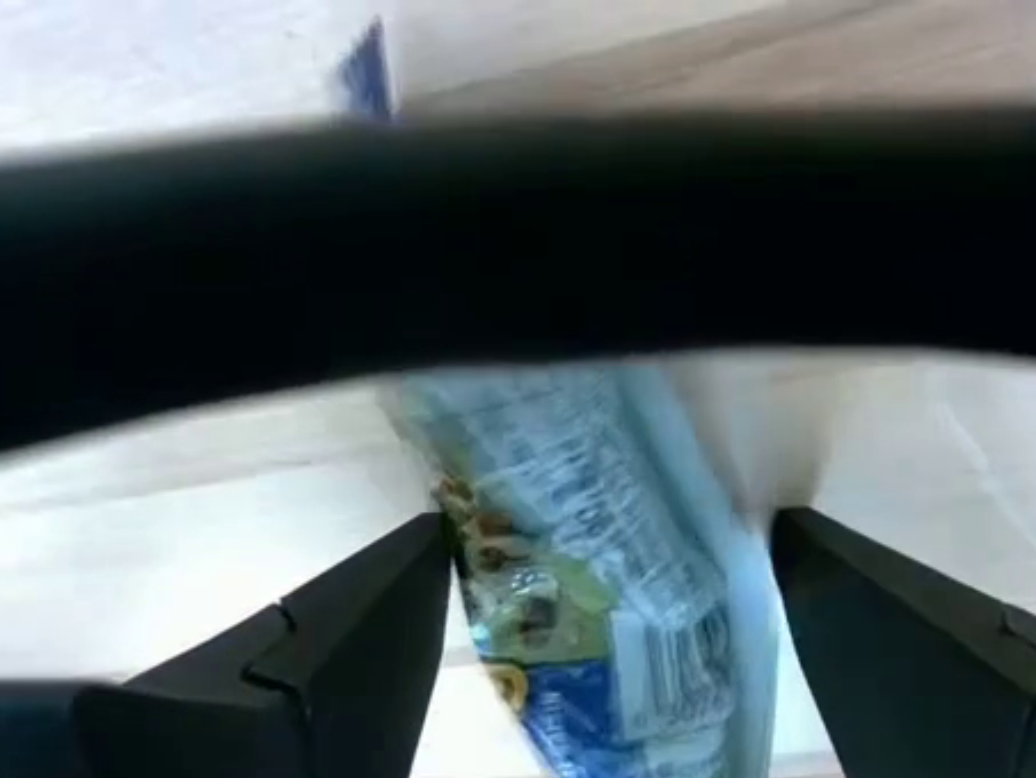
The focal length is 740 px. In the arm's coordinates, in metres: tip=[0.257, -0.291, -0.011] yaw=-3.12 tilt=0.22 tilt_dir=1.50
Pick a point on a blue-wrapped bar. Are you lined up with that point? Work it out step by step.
Blue-wrapped bar: at (595, 570)
Going straight down, the gripper lands at: (622, 547)
Gap right in the image ≈ -0.005 m
Gap up in the image ≈ 0.000 m
Image right, in the arm's axes = (cos(yaw), sin(yaw)) = (cos(-3.12), sin(-3.12)) = (-1.000, -0.022)
Image up, in the arm's axes = (-sin(yaw), cos(yaw)) = (0.022, -1.000)
Move = gap right × image right + gap up × image up = -0.005 × (-1.000, -0.022) + 0.000 × (0.022, -1.000) = (0.005, 0.000) m
Goal = tip + move = (0.257, -0.291) + (0.005, 0.000) = (0.262, -0.291) m
Distance to move = √(0.005² + 0.000²) = 0.005 m
Lined up (within 0.02 m)? 0.005 < 0.02, so yes
